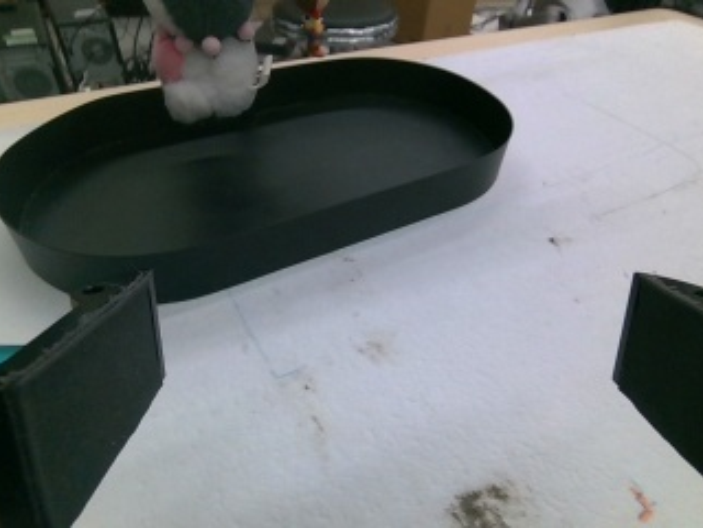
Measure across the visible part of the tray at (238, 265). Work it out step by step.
True span ≈ 29.3 cm
Edge pixels: (8, 228), (511, 121)
Span in the image = √((511 - 8)² + (228 - 121)²) = 514 px
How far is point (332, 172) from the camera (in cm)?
29.7
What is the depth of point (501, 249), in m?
0.255
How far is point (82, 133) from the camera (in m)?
0.283
